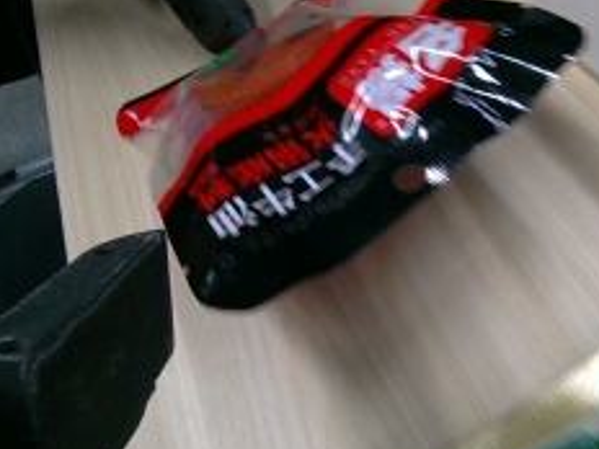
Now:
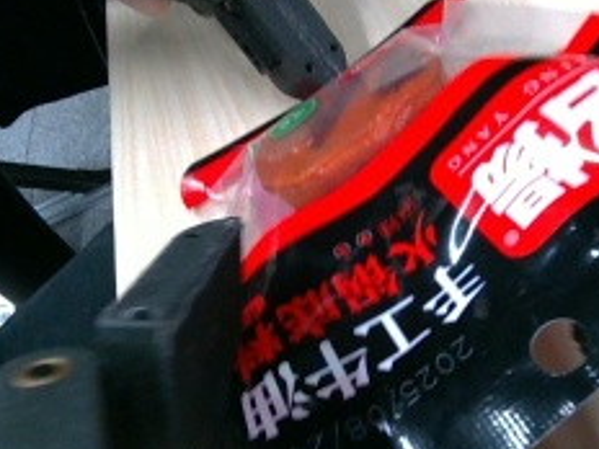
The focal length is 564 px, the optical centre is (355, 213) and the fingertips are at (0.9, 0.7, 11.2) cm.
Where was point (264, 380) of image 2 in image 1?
[224, 206]
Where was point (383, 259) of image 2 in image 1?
[298, 140]
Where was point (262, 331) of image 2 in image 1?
[217, 181]
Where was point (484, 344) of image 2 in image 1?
[365, 182]
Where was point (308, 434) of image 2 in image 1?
[259, 232]
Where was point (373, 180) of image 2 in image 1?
[288, 94]
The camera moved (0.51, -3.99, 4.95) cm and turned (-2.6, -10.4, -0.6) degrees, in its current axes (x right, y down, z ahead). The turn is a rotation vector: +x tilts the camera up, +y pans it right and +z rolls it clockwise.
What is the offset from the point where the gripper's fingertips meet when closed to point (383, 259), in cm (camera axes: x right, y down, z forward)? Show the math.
Match in image 1: (298, 140)
Lens distortion: small
Without the rotation = (298, 140) rotated by (2.6, 10.4, 0.6) degrees = (402, 114)
Disparity in y = 114 - 259 = -145 px
Pixels from centre = 114 - 213 = -99 px
Depth = (focal length * move down - pixels from centre * move ahead) / disparity = (564 * (-3.99) - (-99) * 4.95) / (-145) = (-2250.36 - (-490.05)) / (-145) = -1760.31 / (-145) = 12.1 cm
Right of the camera = (x - centre x) * depth / focal length = (383 - 355) * 12.1 / 564 = 0.6 cm
Down from the camera = (y - centre y) * depth / focal length = (259 - 213) * 12.1 / 564 = 1.0 cm
Offset = (right, down, depth) - fingertips = (0.6, 1.0, 12.1) - (0.9, 0.7, 11.2) = (-0.3, 0.3, 0.9) cm
Between the fingers? maybe
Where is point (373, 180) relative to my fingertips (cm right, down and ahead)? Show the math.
Match in image 1: (288, 94)
Lens distortion: small
Without the rotation = (288, 94) rotated by (2.6, 10.4, 0.6) degrees = (392, 67)
Disparity in y = 67 - 180 = -113 px
Pixels from centre = 67 - 213 = -146 px
Depth = (focal length * move down - pixels from centre * move ahead) / disparity = (564 * (-3.99) - (-146) * 4.95) / (-113) = (-2250.36 - (-722.7)) / (-113) = -1527.66 / (-113) = 13.5 cm
Right of the camera = (x - centre x) * depth / focal length = (373 - 355) * 13.5 / 564 = 0.4 cm
Down from the camera = (y - centre y) * depth / focal length = (180 - 213) * 13.5 / 564 = -0.8 cm
Offset = (right, down, depth) - fingertips = (0.4, -0.8, 13.5) - (0.9, 0.7, 11.2) = (-0.5, -1.5, 2.3) cm
Between the fingers? no
